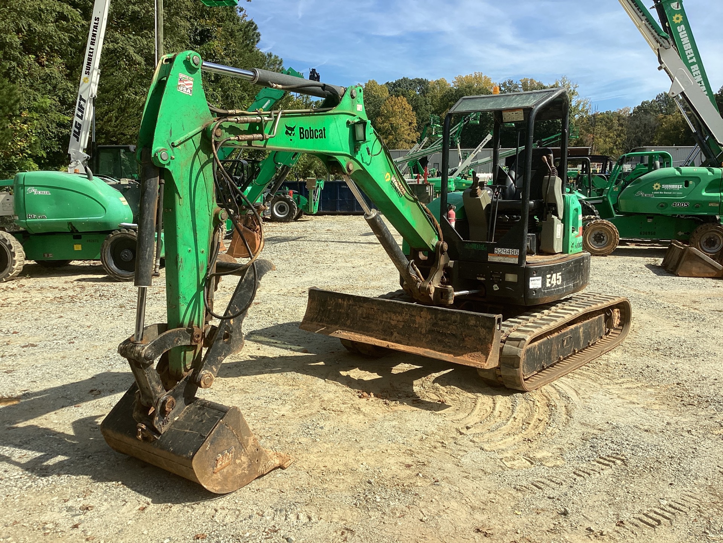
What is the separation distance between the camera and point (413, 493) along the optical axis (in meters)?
3.85

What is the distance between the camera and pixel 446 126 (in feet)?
20.5

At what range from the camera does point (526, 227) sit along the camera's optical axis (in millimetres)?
5805

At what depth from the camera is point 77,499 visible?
3.72 meters

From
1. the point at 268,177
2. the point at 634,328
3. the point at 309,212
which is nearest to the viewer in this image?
the point at 634,328

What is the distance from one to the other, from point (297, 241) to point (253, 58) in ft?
85.5

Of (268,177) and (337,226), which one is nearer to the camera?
(268,177)

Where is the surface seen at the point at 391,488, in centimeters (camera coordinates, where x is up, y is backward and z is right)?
(-145, -391, 20)

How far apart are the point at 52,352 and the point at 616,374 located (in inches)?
250

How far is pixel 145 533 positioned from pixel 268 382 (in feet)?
8.28

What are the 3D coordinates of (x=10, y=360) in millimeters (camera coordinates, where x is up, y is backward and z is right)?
(-979, -6426, -3856)

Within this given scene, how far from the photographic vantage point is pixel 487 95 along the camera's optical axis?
639cm

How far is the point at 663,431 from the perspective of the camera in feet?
16.0

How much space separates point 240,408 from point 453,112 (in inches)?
145

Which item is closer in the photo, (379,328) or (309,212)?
(379,328)

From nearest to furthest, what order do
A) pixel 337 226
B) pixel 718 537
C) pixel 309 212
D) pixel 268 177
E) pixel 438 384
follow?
pixel 718 537, pixel 438 384, pixel 268 177, pixel 337 226, pixel 309 212

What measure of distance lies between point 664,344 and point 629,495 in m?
4.10

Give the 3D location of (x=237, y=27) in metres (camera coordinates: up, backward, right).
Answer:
(16.11, -38.62, -8.20)

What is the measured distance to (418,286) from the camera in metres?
6.18

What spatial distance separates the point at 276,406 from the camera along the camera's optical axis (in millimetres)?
5250

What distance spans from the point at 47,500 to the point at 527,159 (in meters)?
4.84

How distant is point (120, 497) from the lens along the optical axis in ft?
12.3
